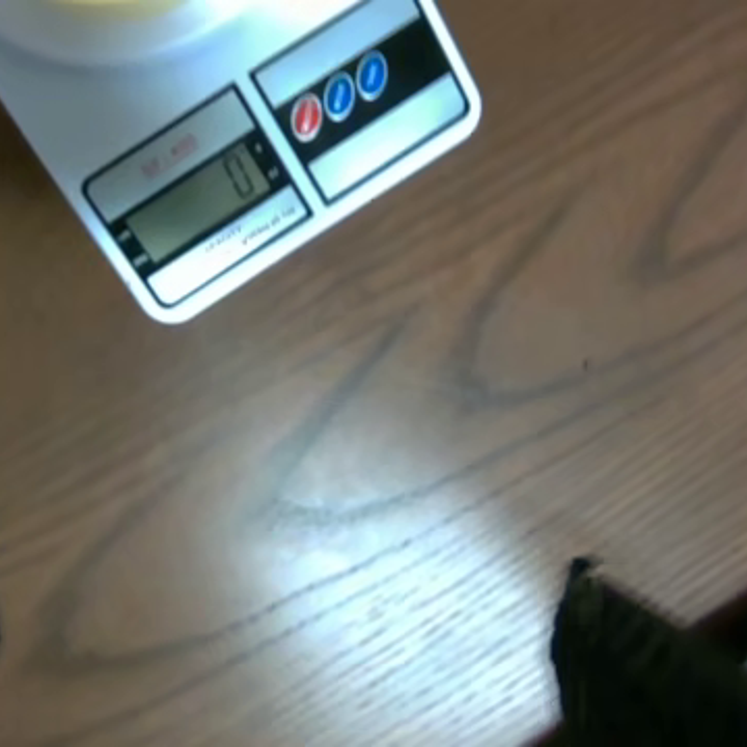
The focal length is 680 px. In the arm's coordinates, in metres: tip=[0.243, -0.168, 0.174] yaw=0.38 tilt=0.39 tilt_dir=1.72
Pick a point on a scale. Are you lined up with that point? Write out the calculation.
Scale: pixel (218, 135)
Spot straight below the gripper: (233, 422)
Gap right in the picture: about -0.006 m
Gap up in the picture: about 0.108 m
Picture right, in the arm's axes = (cos(yaw), sin(yaw)) = (cos(0.38), sin(0.38)) = (0.929, 0.371)
Picture up, in the arm's axes = (-sin(yaw), cos(yaw)) = (-0.371, 0.929)
Move = gap right * picture right + gap up * picture up = -0.006 * (0.929, 0.371) + 0.108 * (-0.371, 0.929) = (-0.046, 0.098) m
New position = tip + move = (0.243, -0.168) + (-0.046, 0.098) = (0.197, -0.070) m
Length of the move = sqrt((-0.046)^2 + 0.098^2) = 0.108 m
Lined up (within 0.02 m)? 0.108 >= 0.02, so no
